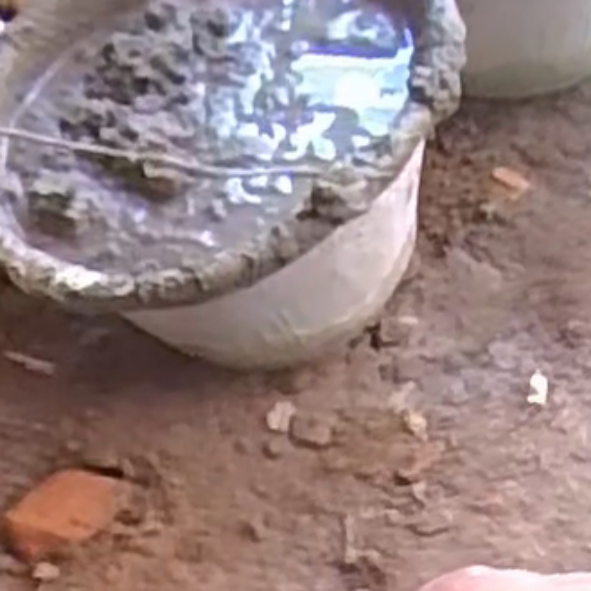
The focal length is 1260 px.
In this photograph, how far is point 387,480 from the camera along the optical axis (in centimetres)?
61.8

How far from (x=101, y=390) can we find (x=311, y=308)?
0.477ft

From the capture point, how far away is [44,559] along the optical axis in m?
0.622

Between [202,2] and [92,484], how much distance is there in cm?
25.1

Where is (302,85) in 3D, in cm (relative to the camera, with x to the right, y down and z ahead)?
(0.4, -10.1, 60.8)

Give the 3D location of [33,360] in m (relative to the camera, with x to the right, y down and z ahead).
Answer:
(-0.144, 0.036, 0.707)

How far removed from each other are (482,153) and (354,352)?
0.155 meters

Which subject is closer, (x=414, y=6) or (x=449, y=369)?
(x=414, y=6)

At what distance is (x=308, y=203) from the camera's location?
1.767ft

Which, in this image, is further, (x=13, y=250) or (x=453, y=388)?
(x=453, y=388)

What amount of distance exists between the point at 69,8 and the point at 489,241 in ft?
0.858

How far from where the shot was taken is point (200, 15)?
641mm

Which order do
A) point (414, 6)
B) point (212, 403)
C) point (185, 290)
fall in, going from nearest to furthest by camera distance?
point (185, 290) < point (414, 6) < point (212, 403)

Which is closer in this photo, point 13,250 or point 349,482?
point 13,250

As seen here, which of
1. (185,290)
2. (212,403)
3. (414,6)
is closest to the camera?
(185,290)

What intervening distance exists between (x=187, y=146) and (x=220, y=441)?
0.528ft

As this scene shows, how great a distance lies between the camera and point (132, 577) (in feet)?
1.989

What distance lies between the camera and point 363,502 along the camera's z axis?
0.610 metres

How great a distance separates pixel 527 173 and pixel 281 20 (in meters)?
0.190

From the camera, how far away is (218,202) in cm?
56.6

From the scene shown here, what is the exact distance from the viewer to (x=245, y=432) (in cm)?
66.1

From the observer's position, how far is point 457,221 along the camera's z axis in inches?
28.48

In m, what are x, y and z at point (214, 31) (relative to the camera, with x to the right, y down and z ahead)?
(-0.040, -0.132, 0.635)
